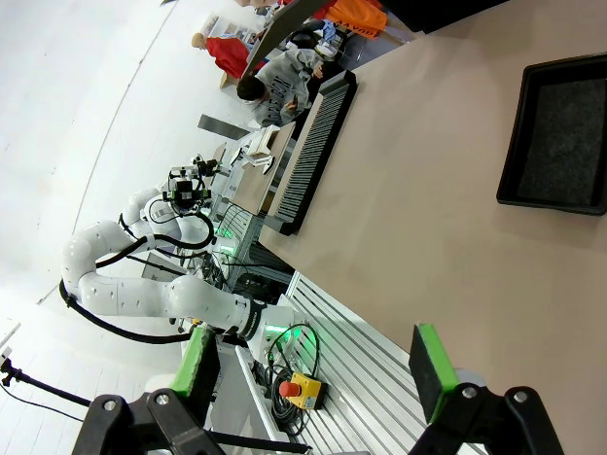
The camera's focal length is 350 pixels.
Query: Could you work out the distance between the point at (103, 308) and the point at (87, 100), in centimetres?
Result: 483.9 centimetres
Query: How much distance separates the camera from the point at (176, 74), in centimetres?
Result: 470.0 centimetres
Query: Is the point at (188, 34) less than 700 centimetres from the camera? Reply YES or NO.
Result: YES
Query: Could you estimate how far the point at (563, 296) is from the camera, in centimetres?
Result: 26.0 centimetres
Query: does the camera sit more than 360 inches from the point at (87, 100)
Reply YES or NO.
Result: NO
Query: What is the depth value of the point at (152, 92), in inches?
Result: 182.9 inches
